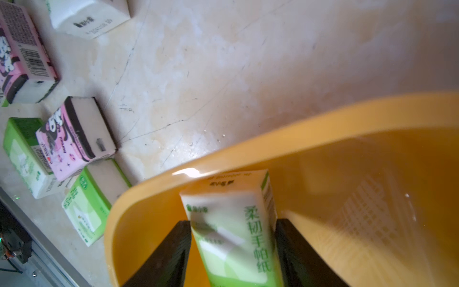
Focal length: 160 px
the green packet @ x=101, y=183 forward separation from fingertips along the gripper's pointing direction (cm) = 4.9
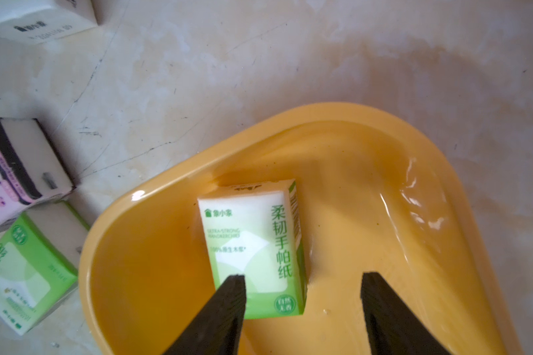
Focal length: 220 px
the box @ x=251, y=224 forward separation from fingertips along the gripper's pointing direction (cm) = 3.2
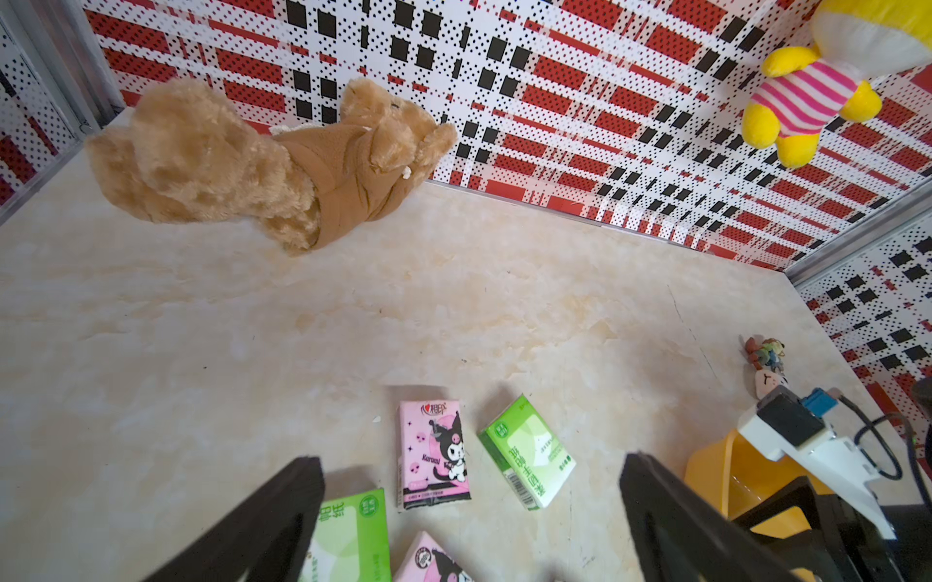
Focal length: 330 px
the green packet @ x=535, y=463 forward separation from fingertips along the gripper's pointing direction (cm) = 12.0
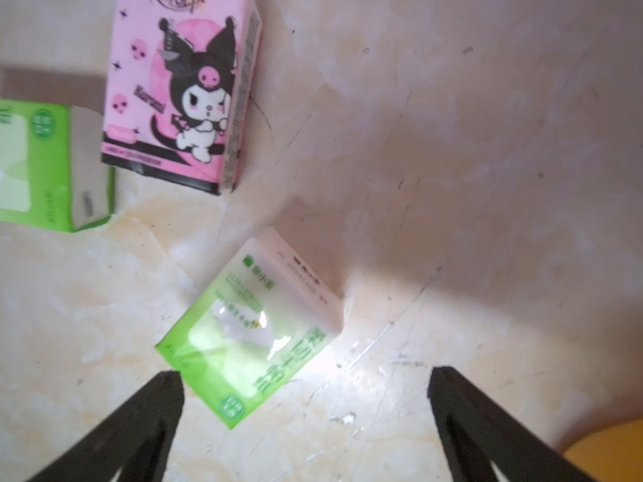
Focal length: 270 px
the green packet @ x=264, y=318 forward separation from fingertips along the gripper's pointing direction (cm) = 2.4
